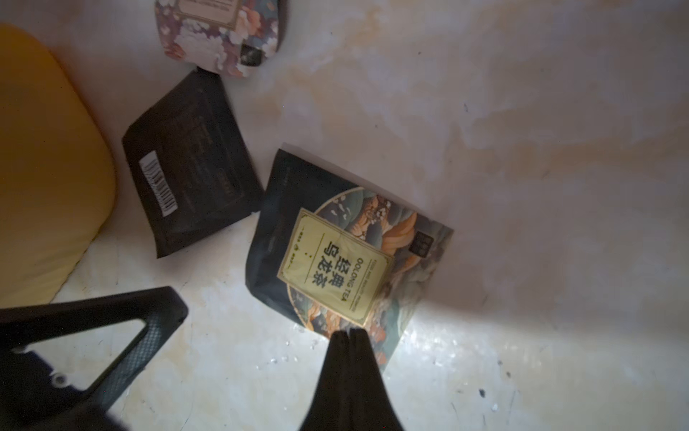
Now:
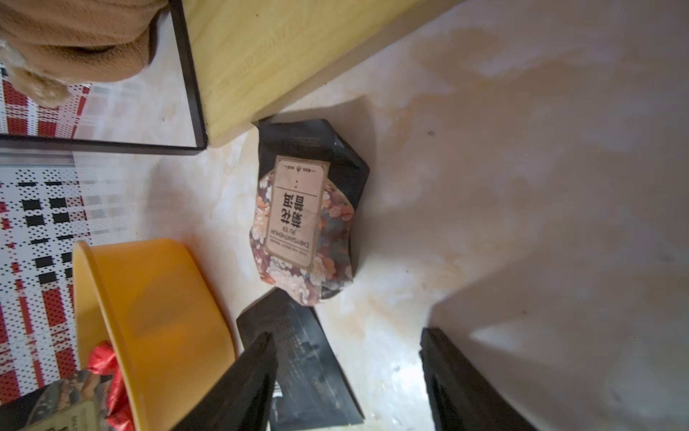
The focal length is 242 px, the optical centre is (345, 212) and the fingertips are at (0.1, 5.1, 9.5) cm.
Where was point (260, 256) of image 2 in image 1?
[168, 24]
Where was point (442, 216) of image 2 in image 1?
out of view
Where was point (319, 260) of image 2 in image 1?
[244, 14]
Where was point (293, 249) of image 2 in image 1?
[213, 4]
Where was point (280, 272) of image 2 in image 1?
[193, 36]
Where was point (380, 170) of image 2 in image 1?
out of view
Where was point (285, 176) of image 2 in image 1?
out of view
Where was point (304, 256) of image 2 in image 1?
[225, 11]
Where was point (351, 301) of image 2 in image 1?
[271, 78]
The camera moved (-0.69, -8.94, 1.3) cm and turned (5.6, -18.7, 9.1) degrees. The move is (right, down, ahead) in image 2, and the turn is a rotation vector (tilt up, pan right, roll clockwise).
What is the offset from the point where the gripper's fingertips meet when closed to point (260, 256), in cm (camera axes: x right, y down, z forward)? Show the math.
Match in image 1: (168, 24)
Lens distortion: small, but non-square pixels can throw off triangulation
Estimated depth ≈ 14.1 cm
Right of the camera ≈ -4.9 cm
Down from the camera ≈ 2.4 cm
From the fingertips = (right, down, depth) - fingertips = (-4.9, 2.4, 14.1) - (0.1, 5.1, 9.5) = (-5.0, -2.7, 4.6) cm
Would the fingertips close on that exact spot? no
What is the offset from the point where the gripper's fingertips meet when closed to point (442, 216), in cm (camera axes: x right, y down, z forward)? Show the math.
Match in image 1: out of view, so can't triangulate
Estimated depth ≈ 9.2 cm
Right of the camera = (x - centre x) * depth / focal length = (442 - 345) * 9.2 / 242 = 3.7 cm
Down from the camera = (y - centre y) * depth / focal length = (216 - 212) * 9.2 / 242 = 0.2 cm
From the fingertips = (right, down, depth) - fingertips = (3.7, 0.2, 9.2) - (0.1, 5.1, 9.5) = (3.6, -4.9, -0.3) cm
Would the fingertips close on that exact spot? no
